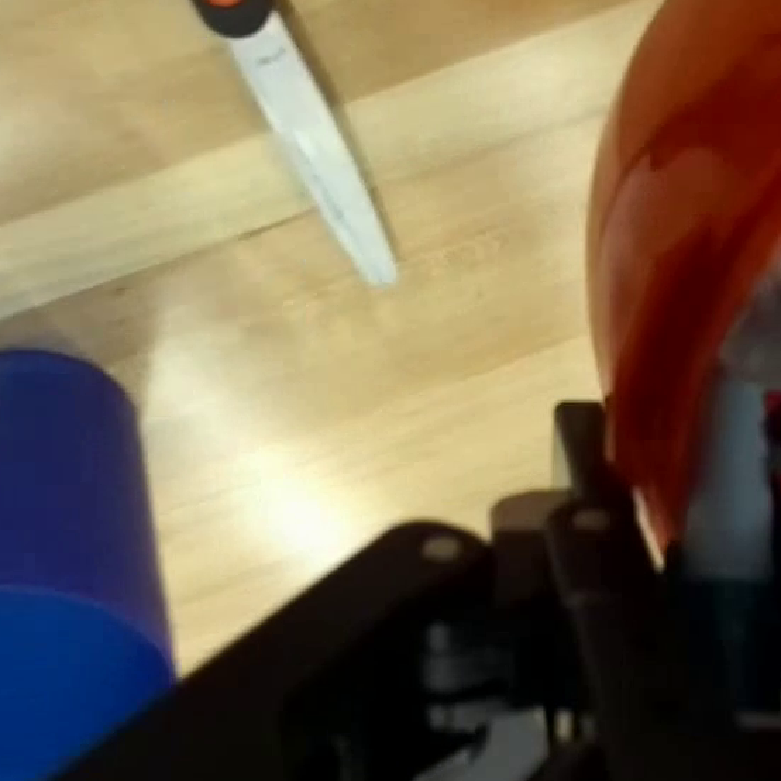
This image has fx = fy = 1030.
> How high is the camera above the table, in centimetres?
25.4
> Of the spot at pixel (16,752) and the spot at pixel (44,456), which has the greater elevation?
spot at pixel (16,752)
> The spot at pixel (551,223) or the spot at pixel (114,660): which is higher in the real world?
spot at pixel (114,660)
